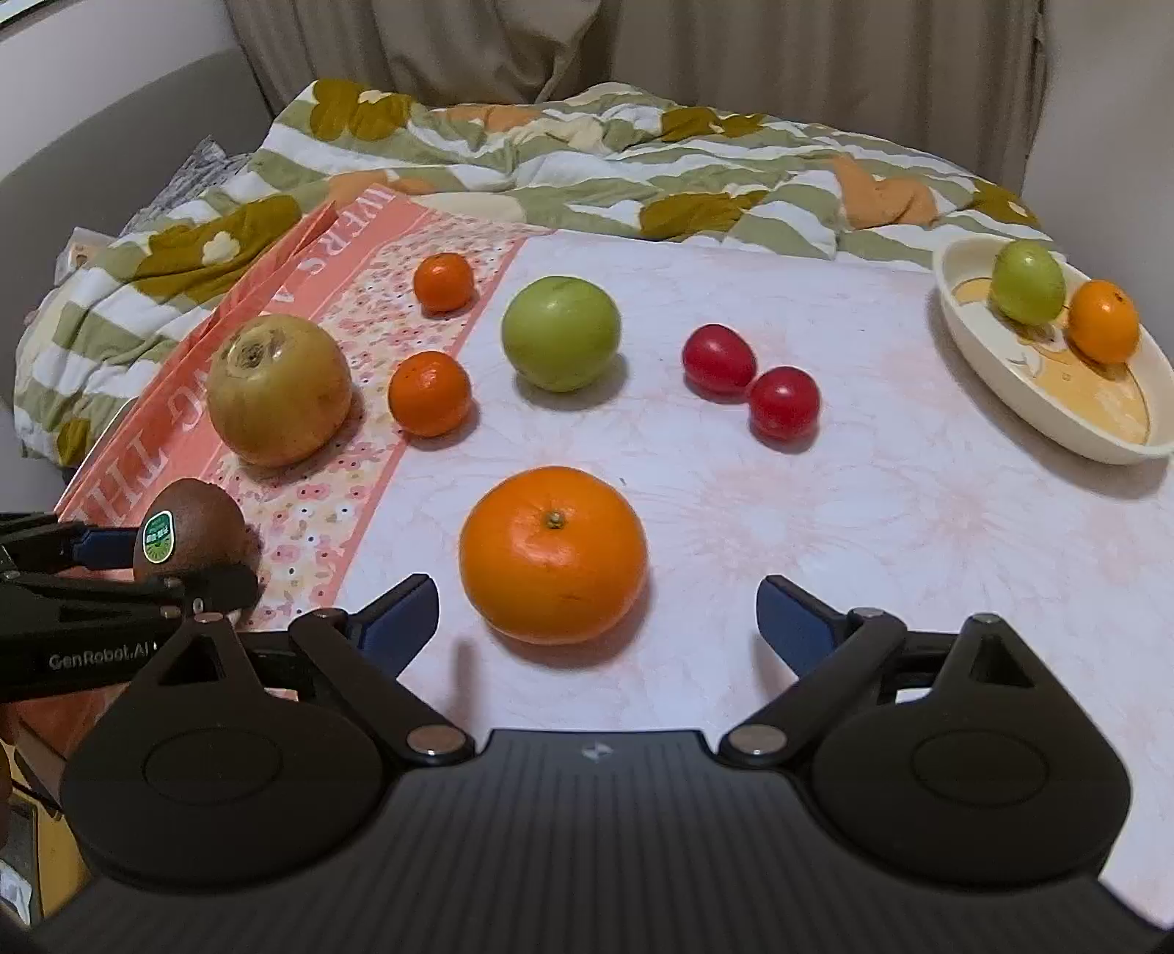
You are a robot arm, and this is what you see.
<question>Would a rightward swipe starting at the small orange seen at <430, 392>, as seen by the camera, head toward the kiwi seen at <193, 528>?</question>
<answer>no</answer>
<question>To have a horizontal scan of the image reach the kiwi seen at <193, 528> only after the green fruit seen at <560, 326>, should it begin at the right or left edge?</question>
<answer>right</answer>
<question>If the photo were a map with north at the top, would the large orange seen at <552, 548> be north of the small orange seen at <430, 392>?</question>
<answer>no</answer>
